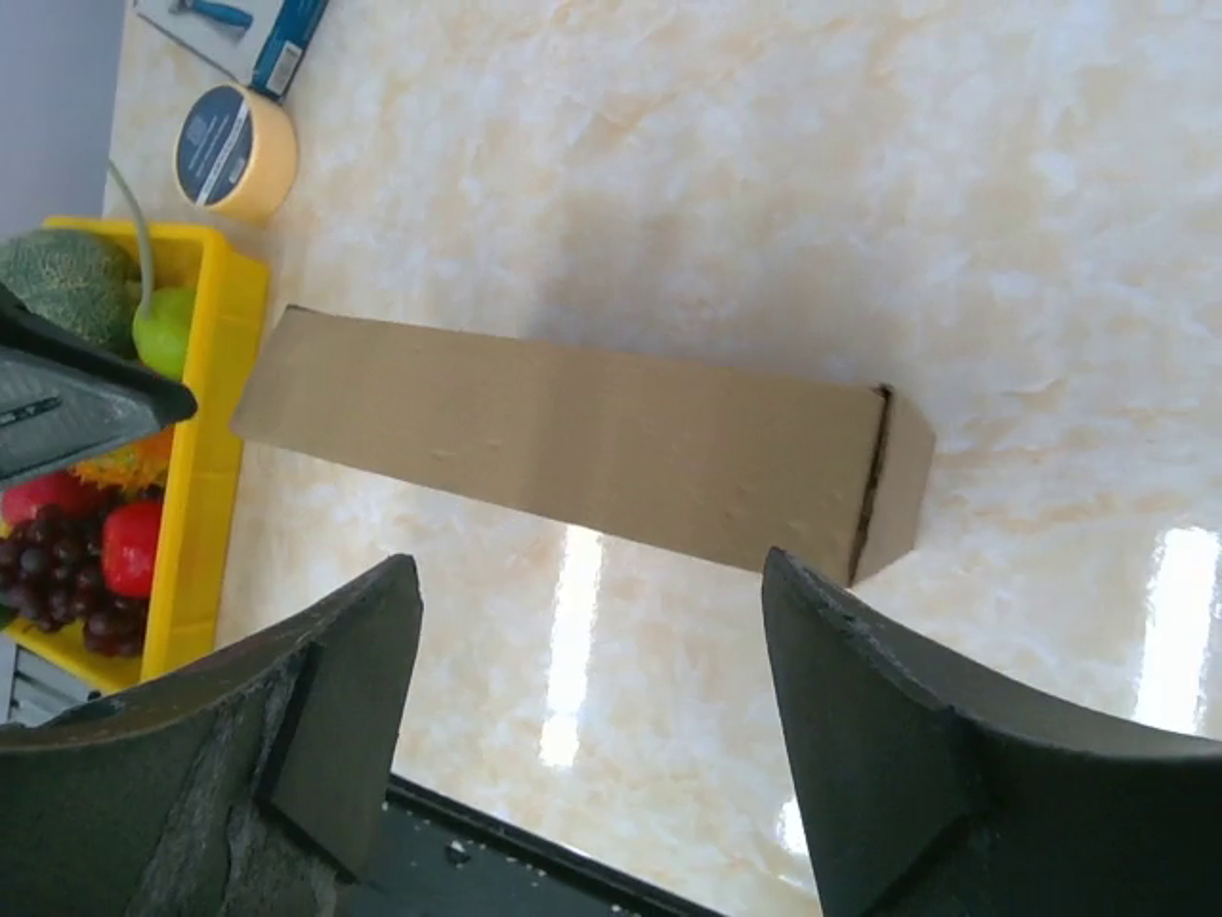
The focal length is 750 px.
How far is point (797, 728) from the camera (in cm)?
12.2
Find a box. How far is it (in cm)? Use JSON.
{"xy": [715, 463], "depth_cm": 23.3}
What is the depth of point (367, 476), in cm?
54.9
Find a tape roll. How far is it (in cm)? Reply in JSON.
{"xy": [235, 151], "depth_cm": 57.1}
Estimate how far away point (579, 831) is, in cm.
45.9
